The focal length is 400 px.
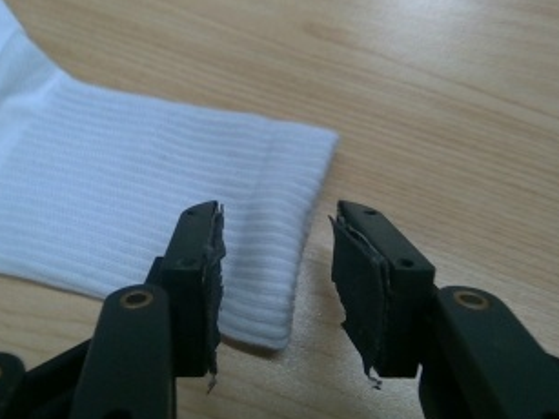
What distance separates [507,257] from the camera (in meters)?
0.13

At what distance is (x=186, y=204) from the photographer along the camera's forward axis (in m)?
0.13

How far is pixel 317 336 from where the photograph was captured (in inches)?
4.53

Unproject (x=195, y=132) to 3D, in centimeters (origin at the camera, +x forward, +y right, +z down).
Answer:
(13.9, -3.0, -2.7)

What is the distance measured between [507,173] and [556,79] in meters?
0.05

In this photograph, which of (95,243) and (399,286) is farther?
(95,243)

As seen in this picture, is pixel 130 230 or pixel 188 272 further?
pixel 130 230

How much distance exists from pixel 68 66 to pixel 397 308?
147 millimetres

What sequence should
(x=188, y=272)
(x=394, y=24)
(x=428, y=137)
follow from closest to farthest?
1. (x=188, y=272)
2. (x=428, y=137)
3. (x=394, y=24)

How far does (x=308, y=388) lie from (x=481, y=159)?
3.78 inches

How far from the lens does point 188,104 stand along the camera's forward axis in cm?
14.3

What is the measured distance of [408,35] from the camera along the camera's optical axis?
0.534ft

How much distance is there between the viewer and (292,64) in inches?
6.04

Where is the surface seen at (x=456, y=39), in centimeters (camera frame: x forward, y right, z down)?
(16.3, 6.9, -6.7)

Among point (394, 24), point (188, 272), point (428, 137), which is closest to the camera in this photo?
point (188, 272)

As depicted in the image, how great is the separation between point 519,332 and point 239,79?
121 millimetres

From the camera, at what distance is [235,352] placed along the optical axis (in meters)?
0.11

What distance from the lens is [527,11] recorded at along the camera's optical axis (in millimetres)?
171

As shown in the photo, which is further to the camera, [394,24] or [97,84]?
[394,24]

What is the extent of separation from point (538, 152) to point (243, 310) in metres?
0.12

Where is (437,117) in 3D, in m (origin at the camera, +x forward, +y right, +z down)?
(0.148, 0.056, -0.033)

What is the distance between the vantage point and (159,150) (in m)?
0.14

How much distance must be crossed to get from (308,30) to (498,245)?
0.345 ft
